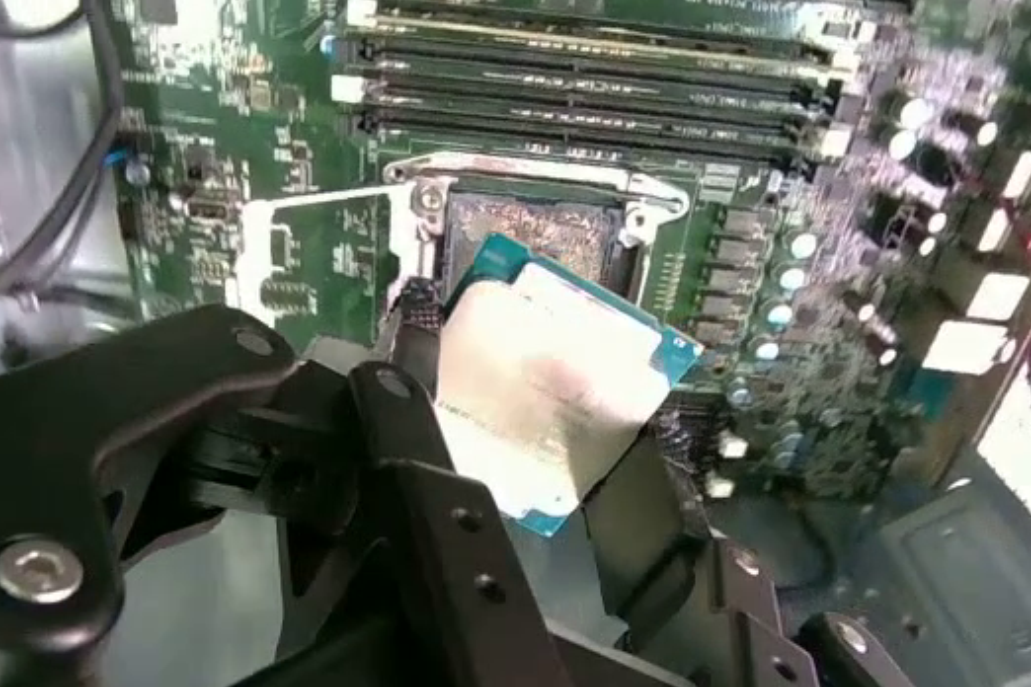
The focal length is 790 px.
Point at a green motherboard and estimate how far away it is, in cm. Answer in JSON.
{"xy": [743, 156], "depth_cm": 25.3}
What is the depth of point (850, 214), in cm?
26.5
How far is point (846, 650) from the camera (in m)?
0.11
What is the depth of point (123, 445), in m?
0.08
